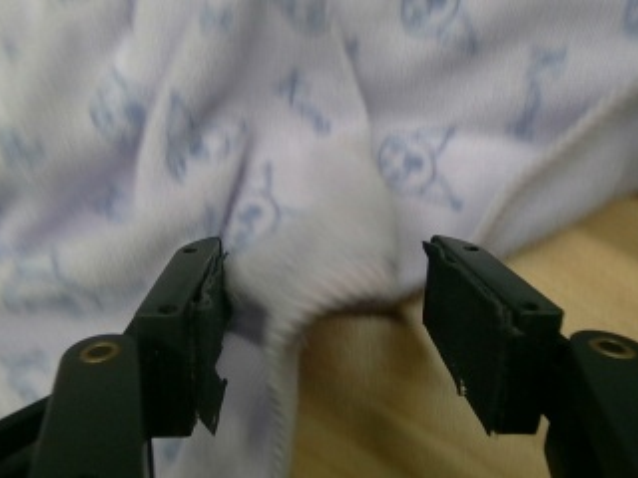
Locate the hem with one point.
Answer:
(316, 269)

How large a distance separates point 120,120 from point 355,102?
0.248ft

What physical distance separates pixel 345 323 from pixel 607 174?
8.0 centimetres

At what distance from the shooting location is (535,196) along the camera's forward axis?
0.119 metres

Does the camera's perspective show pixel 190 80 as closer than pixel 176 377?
No

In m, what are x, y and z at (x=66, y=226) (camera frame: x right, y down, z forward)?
(-0.078, -0.004, 0.128)

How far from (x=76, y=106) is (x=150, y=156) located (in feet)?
0.107

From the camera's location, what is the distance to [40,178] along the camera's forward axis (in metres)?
0.127

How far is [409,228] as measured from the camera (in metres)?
0.126

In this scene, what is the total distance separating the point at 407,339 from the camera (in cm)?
11.7

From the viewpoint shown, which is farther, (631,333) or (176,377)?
(631,333)

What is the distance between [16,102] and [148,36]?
0.047 metres

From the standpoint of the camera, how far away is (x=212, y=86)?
134mm

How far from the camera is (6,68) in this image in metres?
0.146

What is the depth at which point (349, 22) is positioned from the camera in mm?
147

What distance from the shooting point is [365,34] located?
0.481 ft

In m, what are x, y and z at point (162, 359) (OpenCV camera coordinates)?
(-0.026, 0.020, 0.069)

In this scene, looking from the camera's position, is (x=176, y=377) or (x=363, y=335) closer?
(x=176, y=377)
